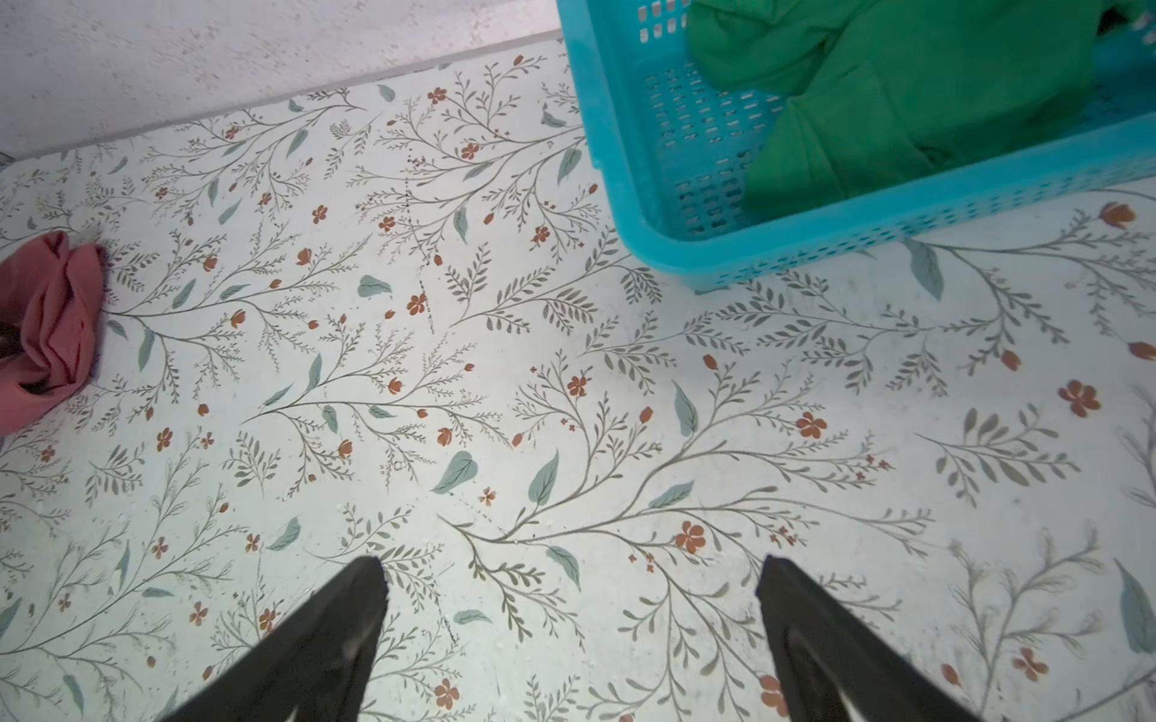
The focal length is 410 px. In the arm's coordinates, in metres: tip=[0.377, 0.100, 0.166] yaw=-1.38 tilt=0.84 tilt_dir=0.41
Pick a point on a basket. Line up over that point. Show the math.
Basket: at (676, 136)
Where the gripper would land: (632, 536)
Offset right in the picture ≈ 0.048 m
Offset up in the picture ≈ 0.252 m
Picture right, in the arm's axes = (cos(yaw), sin(yaw)) = (cos(-1.38), sin(-1.38)) = (0.190, -0.982)
Picture up, in the arm's axes = (-sin(yaw), cos(yaw)) = (0.982, 0.190)
Move = offset right × picture right + offset up × picture up = 0.048 × (0.190, -0.982) + 0.252 × (0.982, 0.190) = (0.257, 0.001) m
New position = tip + move = (0.377, 0.100) + (0.257, 0.001) = (0.634, 0.101) m
Length of the move = √(0.257² + 0.001²) = 0.257 m
Lined up to begin with (within 0.02 m)? 0.257 ≥ 0.02, so no
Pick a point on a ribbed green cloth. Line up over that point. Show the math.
Ribbed green cloth: at (929, 86)
Where the gripper would land: (632, 536)
Offset right in the picture ≈ 0.181 m
Offset up in the picture ≈ 0.219 m
Picture right, in the arm's axes = (cos(yaw), sin(yaw)) = (cos(-1.38), sin(-1.38)) = (0.190, -0.982)
Picture up, in the arm's axes = (-sin(yaw), cos(yaw)) = (0.982, 0.190)
Move = offset right × picture right + offset up × picture up = 0.181 × (0.190, -0.982) + 0.219 × (0.982, 0.190) = (0.249, -0.136) m
New position = tip + move = (0.377, 0.100) + (0.249, -0.136) = (0.626, -0.036) m
Length of the move = √(0.249² + (-0.136)²) = 0.284 m
Lined up to begin with (within 0.02 m)? 0.284 ≥ 0.02, so no
